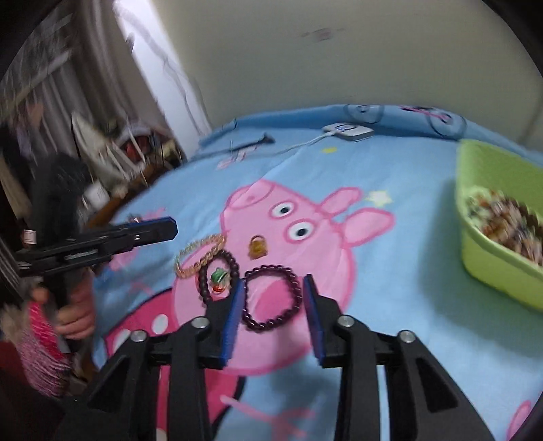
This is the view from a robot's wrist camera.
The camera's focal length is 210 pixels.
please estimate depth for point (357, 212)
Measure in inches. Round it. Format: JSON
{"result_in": 8}
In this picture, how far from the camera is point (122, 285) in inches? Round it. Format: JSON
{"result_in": 10}
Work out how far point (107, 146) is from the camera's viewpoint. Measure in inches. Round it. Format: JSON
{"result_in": 21}
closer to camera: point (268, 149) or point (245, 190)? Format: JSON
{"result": "point (245, 190)"}
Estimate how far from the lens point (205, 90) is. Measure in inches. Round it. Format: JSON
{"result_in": 23}
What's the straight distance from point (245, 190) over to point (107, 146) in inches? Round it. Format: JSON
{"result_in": 27}
